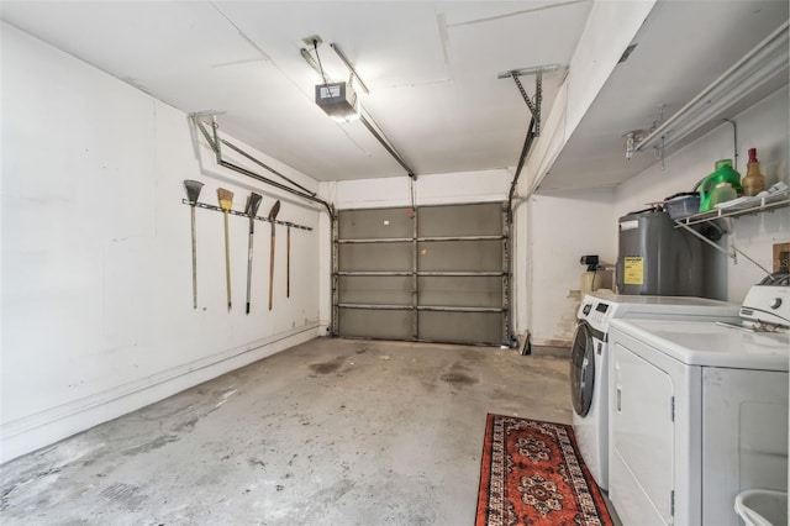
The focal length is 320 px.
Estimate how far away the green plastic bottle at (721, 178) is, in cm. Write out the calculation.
Edges: (730, 159), (701, 212)
Real span ~ 32.3 cm
Span in the image = sqrt((730 - 701)**2 + (212 - 159)**2) = 60 px
Depth = focal length * real span / span in the image = 320 * 32.3 / 60 = 172.3 cm
